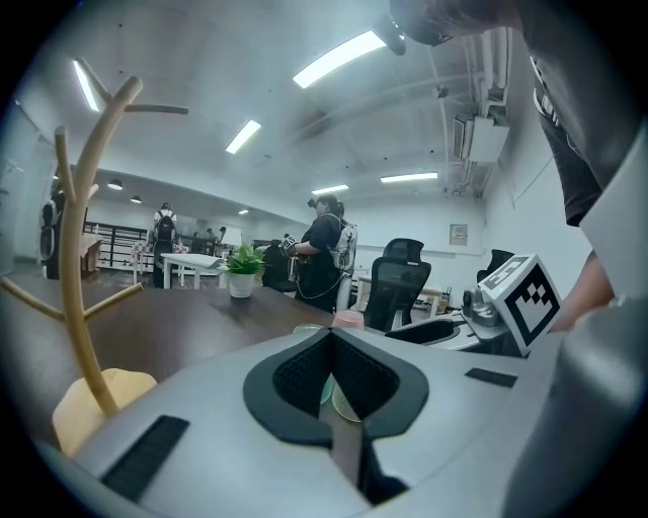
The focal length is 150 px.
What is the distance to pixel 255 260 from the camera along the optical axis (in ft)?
1.85

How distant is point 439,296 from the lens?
4.504 ft

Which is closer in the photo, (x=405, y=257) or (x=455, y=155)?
(x=405, y=257)

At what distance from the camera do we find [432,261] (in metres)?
3.77

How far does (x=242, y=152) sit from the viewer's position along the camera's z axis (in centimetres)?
334.2

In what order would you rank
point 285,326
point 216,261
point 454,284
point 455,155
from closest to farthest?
point 285,326
point 216,261
point 455,155
point 454,284

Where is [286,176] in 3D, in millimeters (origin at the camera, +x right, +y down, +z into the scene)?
(-1298, -2566, 4538)

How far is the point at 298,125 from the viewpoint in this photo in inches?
102.03

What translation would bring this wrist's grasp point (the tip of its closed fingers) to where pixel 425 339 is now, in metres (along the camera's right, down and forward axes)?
(0.130, 0.064, 0.065)

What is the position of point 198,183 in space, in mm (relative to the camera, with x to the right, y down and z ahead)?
(-3187, -1811, 2963)

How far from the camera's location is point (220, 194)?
346.7 cm

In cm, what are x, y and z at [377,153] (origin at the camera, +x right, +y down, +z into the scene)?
(117.1, -236.3, 303.9)

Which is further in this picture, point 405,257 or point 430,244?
point 430,244

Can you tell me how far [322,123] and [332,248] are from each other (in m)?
2.81

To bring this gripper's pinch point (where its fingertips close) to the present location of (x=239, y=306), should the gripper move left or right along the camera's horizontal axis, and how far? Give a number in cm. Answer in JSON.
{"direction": "left", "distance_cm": 30.8}

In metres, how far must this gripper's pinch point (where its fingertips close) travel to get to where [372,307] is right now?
1.07

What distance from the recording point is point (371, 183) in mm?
4276

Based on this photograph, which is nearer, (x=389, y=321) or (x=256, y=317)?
(x=256, y=317)

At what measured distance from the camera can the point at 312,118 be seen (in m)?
2.39

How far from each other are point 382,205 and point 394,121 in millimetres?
2756

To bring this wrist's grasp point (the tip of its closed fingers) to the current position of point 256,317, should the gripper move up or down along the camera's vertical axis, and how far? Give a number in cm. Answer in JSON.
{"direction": "down", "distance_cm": 13.4}

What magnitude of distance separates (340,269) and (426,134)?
10.448 feet

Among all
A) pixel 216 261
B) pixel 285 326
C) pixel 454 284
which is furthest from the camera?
pixel 454 284

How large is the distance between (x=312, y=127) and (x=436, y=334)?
3.60 meters

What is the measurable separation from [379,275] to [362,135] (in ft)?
10.08

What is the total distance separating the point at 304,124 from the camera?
2555 millimetres

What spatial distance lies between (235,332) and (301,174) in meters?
4.89
